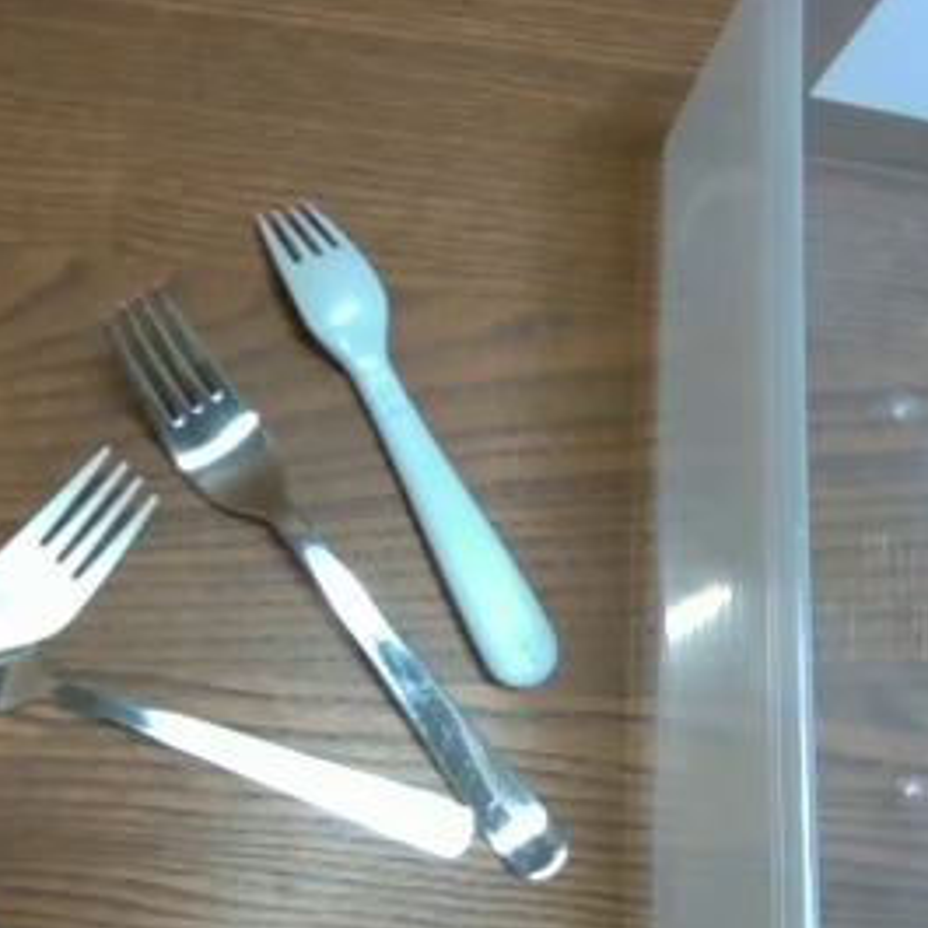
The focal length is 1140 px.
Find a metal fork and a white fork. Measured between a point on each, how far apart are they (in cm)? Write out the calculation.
Metal fork: at (204, 421), depth ≈ 31.5 cm
White fork: at (323, 267), depth ≈ 32.9 cm
Difference across the image ≈ 5.7 cm
Depth difference = 32.9 − 31.5 = 1.4 cm
Total distance = √(difference across the image² + depth difference²) = √(5.7² + 1.4²) = 5.9 cm
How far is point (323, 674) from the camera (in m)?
0.31
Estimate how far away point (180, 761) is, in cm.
30.1
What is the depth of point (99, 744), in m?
0.30
